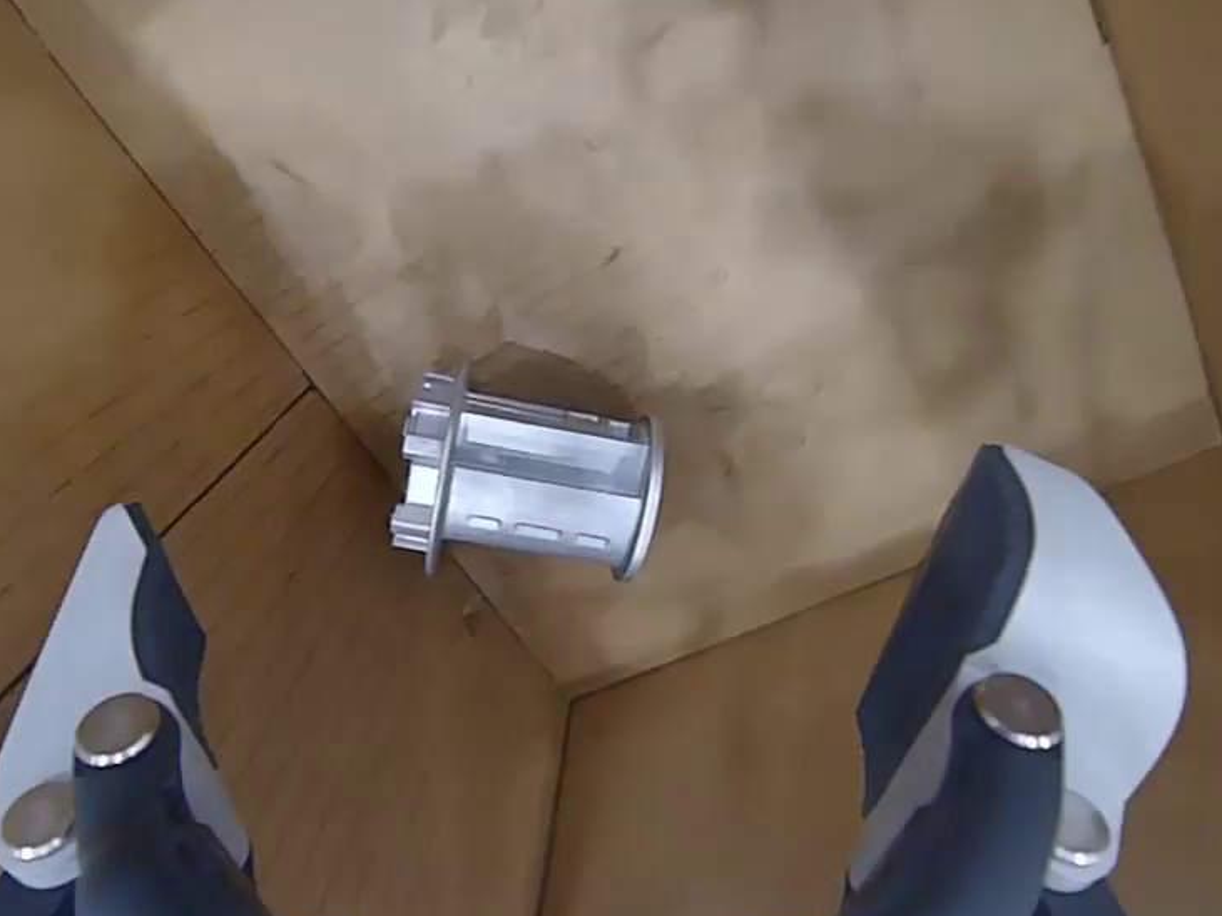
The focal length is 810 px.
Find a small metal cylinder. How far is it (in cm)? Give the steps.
Location: (510, 475)
Edges: (406, 462), (659, 500)
Apparent size = √((659 − 406)² + (500 − 462)²) = 256 px
Physical size ≈ 6.4 cm
Depth = focal length × physical size / apparent size = 810 × 6.4 / 256 = 20.2 cm
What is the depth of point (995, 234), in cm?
20.3
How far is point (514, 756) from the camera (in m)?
0.245
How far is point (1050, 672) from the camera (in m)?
0.080
